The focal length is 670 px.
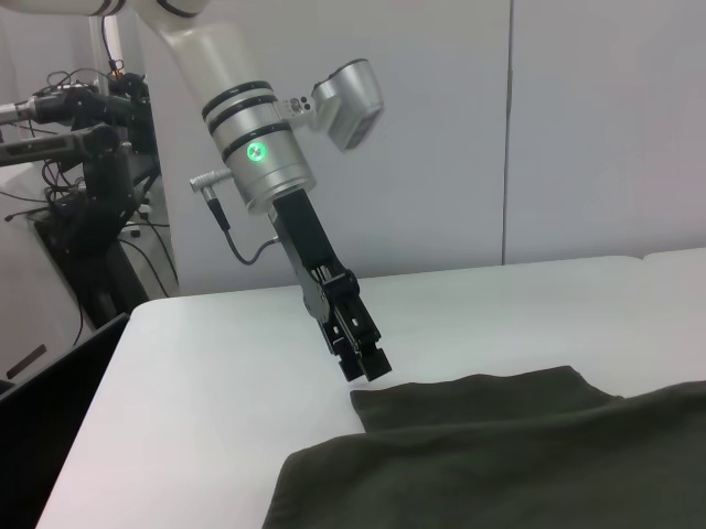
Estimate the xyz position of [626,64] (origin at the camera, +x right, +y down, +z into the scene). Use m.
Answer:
(0.300, -0.228, 0.759)

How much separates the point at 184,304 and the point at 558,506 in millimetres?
468

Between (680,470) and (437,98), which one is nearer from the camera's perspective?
(680,470)

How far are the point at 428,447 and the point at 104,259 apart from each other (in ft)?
4.595

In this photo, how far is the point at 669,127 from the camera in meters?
0.791

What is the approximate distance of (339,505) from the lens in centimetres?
40.3

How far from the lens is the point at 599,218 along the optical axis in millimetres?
829

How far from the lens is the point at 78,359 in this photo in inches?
25.29

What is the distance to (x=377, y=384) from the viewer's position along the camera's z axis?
1.806 feet

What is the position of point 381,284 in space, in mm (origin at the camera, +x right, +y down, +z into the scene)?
(25, 20, 765)

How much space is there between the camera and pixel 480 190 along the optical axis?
803mm

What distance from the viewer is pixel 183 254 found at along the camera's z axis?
78.9 cm

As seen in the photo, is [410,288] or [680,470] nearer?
[680,470]

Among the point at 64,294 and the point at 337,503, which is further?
the point at 64,294

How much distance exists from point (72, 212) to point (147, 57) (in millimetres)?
909

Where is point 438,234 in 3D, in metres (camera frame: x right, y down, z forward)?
(0.097, -0.041, 0.819)

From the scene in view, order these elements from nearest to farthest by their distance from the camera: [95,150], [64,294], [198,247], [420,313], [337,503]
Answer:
1. [337,503]
2. [420,313]
3. [198,247]
4. [95,150]
5. [64,294]

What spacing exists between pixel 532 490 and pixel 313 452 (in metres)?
0.138

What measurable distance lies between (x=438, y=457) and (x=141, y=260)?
64.36 inches

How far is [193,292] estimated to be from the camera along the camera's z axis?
2.645 feet

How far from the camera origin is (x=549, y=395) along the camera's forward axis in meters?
0.511

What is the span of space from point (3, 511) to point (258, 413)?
25.3cm

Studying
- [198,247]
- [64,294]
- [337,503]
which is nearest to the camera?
[337,503]
